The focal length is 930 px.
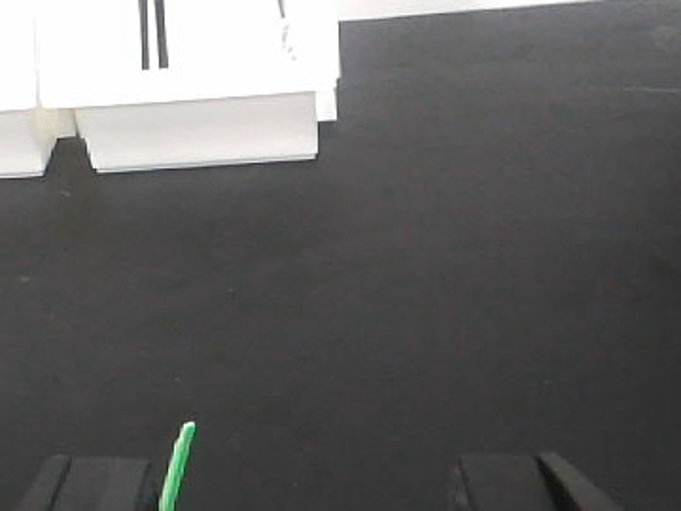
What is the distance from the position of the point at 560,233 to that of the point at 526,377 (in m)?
0.101

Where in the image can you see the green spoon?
[176, 479]

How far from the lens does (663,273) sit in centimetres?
42.5

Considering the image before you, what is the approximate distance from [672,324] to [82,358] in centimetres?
24.8

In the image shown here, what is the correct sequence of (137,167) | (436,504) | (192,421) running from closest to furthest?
(436,504) < (192,421) < (137,167)

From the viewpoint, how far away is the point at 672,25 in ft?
2.120

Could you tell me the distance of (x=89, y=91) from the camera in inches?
18.73

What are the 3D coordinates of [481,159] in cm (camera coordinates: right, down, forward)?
(7.6, -5.2, 51.0)

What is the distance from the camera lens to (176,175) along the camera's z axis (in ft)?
1.685

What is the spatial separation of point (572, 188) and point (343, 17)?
0.958 ft

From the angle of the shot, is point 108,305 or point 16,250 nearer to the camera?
point 108,305

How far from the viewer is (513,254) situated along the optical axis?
0.436 m

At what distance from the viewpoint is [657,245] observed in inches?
17.37

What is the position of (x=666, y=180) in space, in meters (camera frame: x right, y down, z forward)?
(0.165, -0.038, 0.485)

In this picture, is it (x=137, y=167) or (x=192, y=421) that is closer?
(x=192, y=421)

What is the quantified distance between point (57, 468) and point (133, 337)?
11.69 inches

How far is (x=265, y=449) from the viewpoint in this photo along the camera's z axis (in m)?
0.343

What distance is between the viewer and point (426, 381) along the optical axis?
37.0 cm
